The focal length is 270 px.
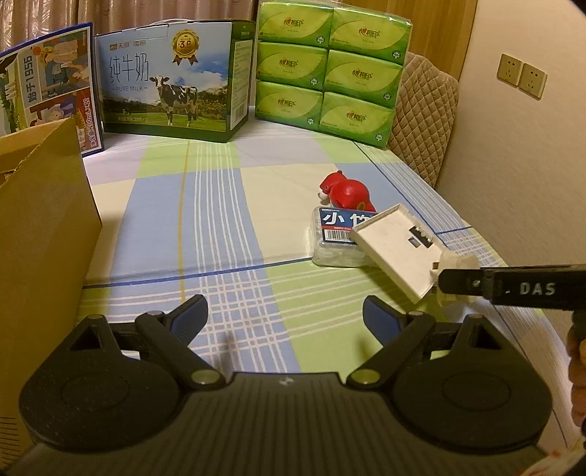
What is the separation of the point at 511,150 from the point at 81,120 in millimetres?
1015

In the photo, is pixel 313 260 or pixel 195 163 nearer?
pixel 313 260

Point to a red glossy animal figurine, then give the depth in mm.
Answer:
(348,192), 281 mm

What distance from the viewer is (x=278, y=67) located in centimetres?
43.1

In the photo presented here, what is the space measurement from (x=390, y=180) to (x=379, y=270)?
0.194 metres

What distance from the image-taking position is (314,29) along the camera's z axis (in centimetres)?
36.8

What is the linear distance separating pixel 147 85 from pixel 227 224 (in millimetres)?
296

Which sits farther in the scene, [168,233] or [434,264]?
[168,233]

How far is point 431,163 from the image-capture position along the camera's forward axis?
75.6cm

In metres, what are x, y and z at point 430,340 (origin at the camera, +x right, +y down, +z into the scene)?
(0.052, 0.039, 0.083)

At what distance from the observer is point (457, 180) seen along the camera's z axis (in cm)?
79.1

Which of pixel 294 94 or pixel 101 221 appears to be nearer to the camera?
pixel 101 221

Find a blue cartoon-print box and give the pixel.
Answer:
(48,81)

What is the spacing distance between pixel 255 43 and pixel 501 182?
0.764 metres

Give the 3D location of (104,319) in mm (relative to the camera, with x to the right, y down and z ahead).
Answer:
(-65, 32, 79)

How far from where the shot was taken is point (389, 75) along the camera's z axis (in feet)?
1.244

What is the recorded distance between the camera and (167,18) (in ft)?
2.875

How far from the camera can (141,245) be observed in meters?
0.242

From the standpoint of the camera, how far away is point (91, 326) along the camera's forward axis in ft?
0.240
